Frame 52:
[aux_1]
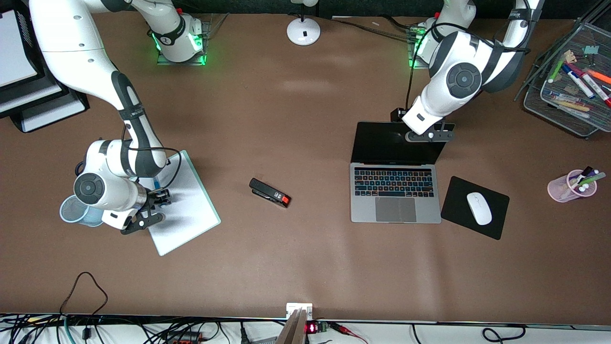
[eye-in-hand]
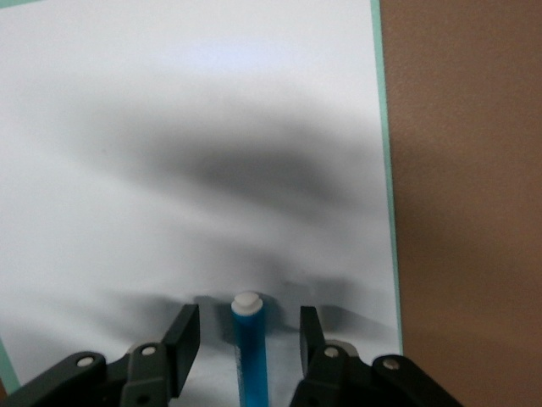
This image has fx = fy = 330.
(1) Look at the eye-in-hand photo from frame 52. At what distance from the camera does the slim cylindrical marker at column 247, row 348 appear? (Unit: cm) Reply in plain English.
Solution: The slim cylindrical marker at column 247, row 348 sits 16.2 cm from the camera.
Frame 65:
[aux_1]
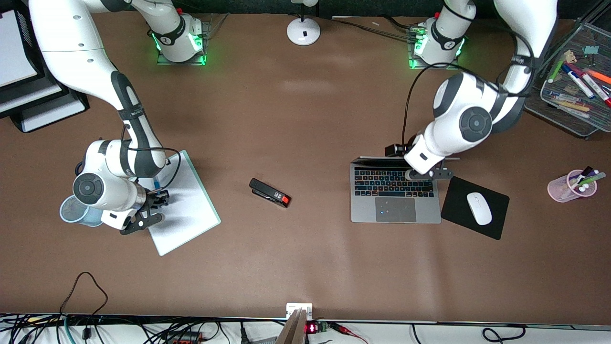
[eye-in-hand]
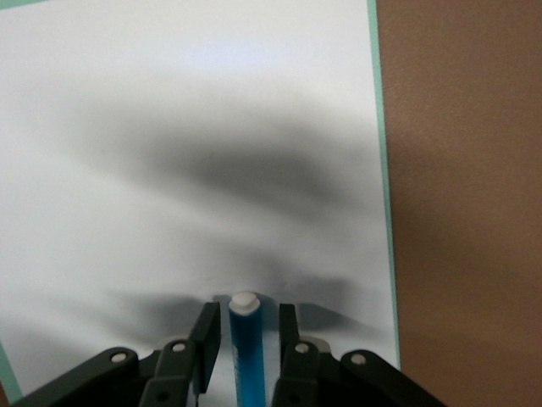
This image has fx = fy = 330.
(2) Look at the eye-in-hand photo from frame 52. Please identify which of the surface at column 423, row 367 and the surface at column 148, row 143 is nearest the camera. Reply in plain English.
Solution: Weighing the surface at column 423, row 367 against the surface at column 148, row 143 for camera distance, the nearer is the surface at column 148, row 143.
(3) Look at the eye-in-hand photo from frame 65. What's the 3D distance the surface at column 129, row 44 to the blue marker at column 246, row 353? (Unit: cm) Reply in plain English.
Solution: Between the surface at column 129, row 44 and the blue marker at column 246, row 353, the distance is 15.1 cm.
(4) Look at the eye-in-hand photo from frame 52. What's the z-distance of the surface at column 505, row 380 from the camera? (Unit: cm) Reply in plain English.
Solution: Relative to the camera, the surface at column 505, row 380 sits at a depth of 17.7 cm.
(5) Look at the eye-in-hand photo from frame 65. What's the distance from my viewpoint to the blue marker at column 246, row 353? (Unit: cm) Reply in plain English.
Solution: Along the camera's viewing axis, the blue marker at column 246, row 353 is 16.0 cm out.
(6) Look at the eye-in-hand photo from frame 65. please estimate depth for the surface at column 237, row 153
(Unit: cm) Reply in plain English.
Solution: The range from the camera to the surface at column 237, row 153 is 15.0 cm.
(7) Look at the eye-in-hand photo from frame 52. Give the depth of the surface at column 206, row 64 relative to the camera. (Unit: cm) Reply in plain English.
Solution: The range from the camera to the surface at column 206, row 64 is 14.1 cm.
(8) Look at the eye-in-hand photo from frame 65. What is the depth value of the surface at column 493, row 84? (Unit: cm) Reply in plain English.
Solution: From the lens, the surface at column 493, row 84 is about 14.3 cm away.
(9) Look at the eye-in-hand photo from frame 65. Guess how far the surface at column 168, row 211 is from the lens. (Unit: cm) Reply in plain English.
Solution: The distance from the camera to the surface at column 168, row 211 is 15.7 cm.
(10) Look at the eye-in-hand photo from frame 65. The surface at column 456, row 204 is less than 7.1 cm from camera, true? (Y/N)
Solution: N
